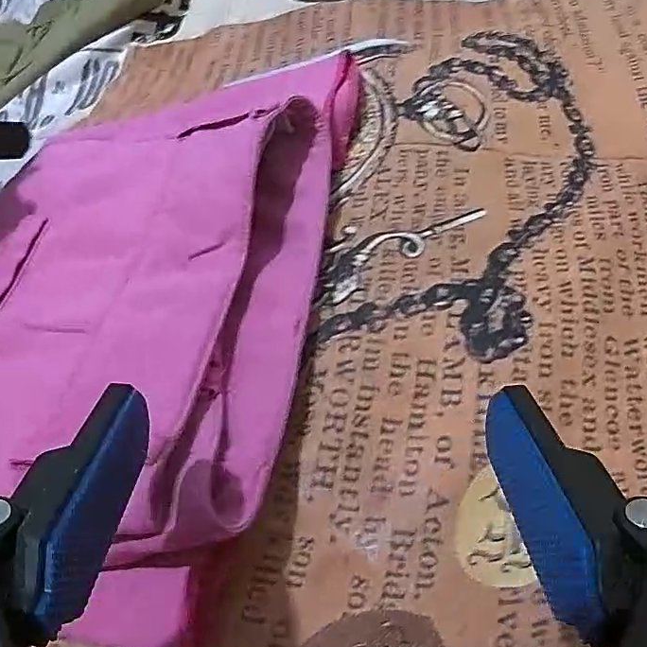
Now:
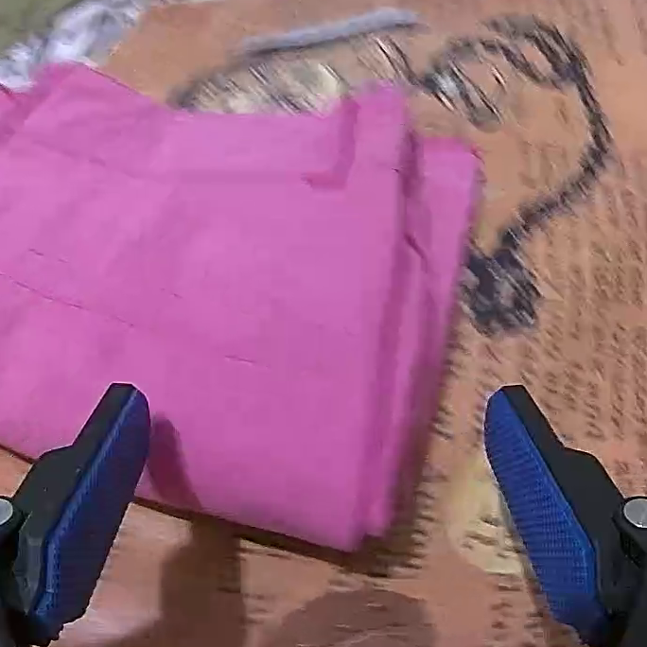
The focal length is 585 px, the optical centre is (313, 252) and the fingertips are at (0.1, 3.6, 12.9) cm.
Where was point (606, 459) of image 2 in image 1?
[605, 462]
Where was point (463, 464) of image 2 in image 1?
[466, 488]
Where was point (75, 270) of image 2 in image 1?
[78, 320]
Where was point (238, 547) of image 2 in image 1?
[258, 577]
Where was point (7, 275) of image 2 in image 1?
[13, 331]
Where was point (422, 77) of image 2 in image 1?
[403, 101]
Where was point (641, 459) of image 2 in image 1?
[637, 467]
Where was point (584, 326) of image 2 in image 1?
[575, 342]
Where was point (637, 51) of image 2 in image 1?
[615, 55]
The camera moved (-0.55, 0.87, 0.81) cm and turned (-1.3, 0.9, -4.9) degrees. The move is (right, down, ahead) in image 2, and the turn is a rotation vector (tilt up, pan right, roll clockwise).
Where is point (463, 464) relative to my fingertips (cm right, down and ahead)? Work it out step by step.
Match in image 1: (466, 488)
Lens distortion: noticeable, but triangulation still works here
Without the rotation = (466, 488) rotated by (1.3, -0.9, 4.9) degrees = (435, 483)
Parallax in x = 435 − 463 = -28 px
Pixels from centre = 435 − 313 = 122 px
Depth = (focal length × move right − pixels from centre × move ahead) / parallax = (585 × (-0.55) − 122 × 0.81) / (-28) = (-321.75 − 98.82) / (-28) = -420.57 / (-28) = 15.0 cm
Right of the camera ≈ 4.1 cm
Down from the camera ≈ 5.9 cm
From the fingertips = (right, down, depth) − fingertips = (4.1, 5.9, 15.0) − (0.1, 3.6, 12.9) = (4.0, 2.3, 2.1) cm
Would closing now pinch that exact spot? no
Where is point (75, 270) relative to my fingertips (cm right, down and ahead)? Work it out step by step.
Match in image 1: (78, 320)
Lens distortion: too large to triangulate
Estimated depth ≈ 17.4 cm
Right of the camera ≈ -7.5 cm
Down from the camera ≈ 0.6 cm
From the fingertips = (right, down, depth) − fingertips = (-7.5, 0.6, 17.4) − (0.1, 3.6, 12.9) = (-7.6, -3.0, 4.5) cm
Would closing now pinch that exact spot? no
